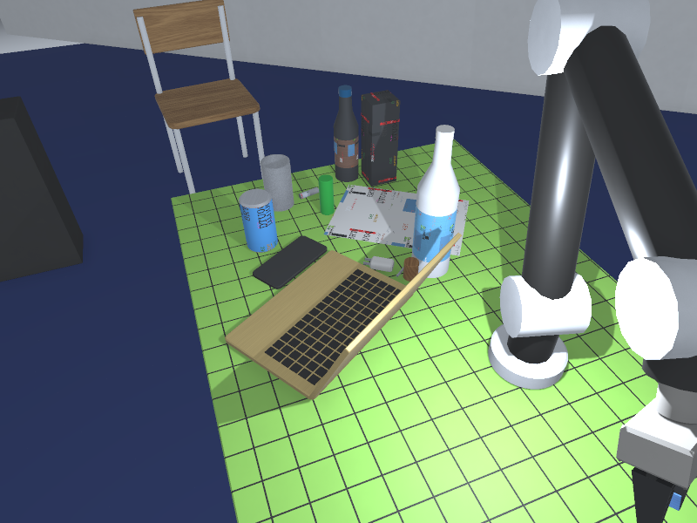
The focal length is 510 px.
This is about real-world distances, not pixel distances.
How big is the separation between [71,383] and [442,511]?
62.56 inches

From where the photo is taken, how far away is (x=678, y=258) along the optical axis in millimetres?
455

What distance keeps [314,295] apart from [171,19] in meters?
2.048

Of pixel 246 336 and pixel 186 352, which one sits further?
pixel 186 352

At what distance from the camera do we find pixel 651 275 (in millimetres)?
451

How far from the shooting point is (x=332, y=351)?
0.862 meters

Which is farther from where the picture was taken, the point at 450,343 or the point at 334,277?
the point at 334,277

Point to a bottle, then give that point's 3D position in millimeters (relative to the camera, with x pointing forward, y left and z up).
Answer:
(346,139), at (1211, 5, 290)

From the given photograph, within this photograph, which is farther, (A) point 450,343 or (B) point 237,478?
(A) point 450,343

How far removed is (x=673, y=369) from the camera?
1.502ft

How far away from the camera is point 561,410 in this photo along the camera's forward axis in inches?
30.84

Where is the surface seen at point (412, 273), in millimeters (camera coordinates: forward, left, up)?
(993, -124, -23)

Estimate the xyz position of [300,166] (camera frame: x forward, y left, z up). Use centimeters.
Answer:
(291.9, 27.6, 54.5)

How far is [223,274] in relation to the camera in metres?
1.034

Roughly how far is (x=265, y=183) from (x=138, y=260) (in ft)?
4.573

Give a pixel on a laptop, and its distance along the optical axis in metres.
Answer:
(323, 320), 0.916 metres

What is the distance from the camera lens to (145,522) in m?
1.444

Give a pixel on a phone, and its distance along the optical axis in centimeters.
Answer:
(289, 261), 104.7 centimeters

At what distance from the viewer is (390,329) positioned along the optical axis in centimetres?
91.5

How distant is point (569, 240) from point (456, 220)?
18.82 inches
